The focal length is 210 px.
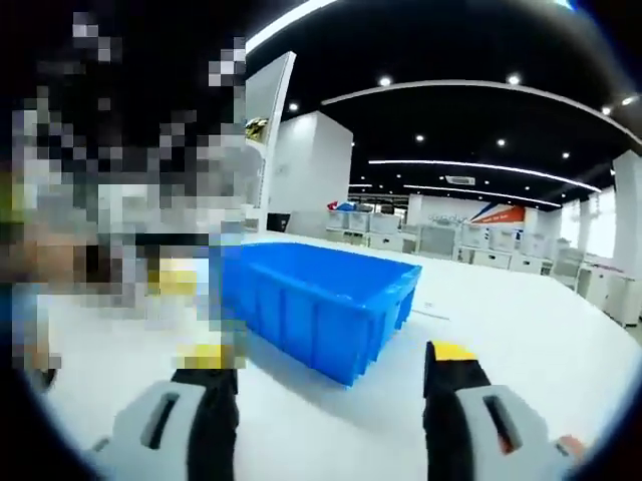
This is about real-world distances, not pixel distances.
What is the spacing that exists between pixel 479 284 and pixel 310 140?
2868mm

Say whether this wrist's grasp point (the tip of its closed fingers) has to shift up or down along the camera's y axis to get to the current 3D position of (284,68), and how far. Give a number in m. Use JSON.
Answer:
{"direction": "up", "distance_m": 1.265}

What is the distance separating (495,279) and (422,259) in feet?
1.078

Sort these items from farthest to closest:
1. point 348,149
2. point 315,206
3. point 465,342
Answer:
point 348,149 > point 315,206 > point 465,342

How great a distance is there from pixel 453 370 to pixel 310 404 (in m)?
0.099

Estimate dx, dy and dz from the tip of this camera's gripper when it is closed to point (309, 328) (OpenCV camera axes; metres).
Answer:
(-0.028, 0.009, 0.018)

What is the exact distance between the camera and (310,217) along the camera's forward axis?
110.53 inches

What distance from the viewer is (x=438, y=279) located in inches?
19.06

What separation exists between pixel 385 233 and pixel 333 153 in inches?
62.76

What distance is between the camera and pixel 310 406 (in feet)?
0.359

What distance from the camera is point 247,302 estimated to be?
19.4 centimetres

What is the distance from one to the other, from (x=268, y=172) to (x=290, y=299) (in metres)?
1.191

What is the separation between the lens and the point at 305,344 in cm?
15.2

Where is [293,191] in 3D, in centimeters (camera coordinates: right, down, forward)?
(-53.9, -67.9, 283.1)

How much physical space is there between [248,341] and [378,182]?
18.635 feet

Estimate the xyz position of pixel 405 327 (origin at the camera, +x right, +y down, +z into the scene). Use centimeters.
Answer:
(9.0, 10.6, 23.5)

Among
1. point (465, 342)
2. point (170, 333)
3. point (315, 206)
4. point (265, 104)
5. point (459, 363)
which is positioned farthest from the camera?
point (315, 206)

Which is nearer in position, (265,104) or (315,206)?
(265,104)

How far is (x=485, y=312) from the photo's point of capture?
0.269 meters

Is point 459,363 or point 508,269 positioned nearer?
point 459,363

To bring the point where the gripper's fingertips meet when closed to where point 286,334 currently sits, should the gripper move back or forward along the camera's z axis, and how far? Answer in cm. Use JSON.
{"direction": "forward", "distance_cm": 3.7}

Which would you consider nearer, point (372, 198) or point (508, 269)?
point (508, 269)

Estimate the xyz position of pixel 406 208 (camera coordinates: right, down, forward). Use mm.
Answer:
(1960, -851, 5319)

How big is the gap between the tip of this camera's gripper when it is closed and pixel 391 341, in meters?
0.106

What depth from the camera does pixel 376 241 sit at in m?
2.438

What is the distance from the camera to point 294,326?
15.6 cm

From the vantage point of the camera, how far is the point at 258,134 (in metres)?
1.136
